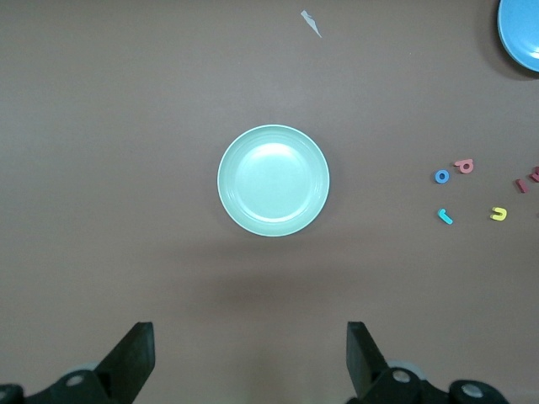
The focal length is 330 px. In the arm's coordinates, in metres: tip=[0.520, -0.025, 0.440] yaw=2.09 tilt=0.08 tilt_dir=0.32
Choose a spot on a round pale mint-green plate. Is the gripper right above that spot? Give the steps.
Round pale mint-green plate: at (274, 172)
Going straight down, the gripper lands at: (270, 200)
Gap right in the picture ≈ 0.008 m
Gap up in the picture ≈ 0.050 m
Picture right, in the arm's axes = (cos(yaw), sin(yaw)) = (cos(2.09), sin(2.09)) = (-0.496, 0.868)
Picture up, in the arm's axes = (-sin(yaw), cos(yaw)) = (-0.868, -0.496)
Move = gap right · picture right + gap up · picture up = 0.008 · (-0.496, 0.868) + 0.050 · (-0.868, -0.496) = (-0.047, -0.018) m
Target = tip + move = (0.520, -0.025) + (-0.047, -0.018) = (0.473, -0.043) m
Length of the move = √((-0.047)² + (-0.018)²) = 0.050 m
Lined up (within 0.02 m)? 0.050 ≥ 0.02, so no
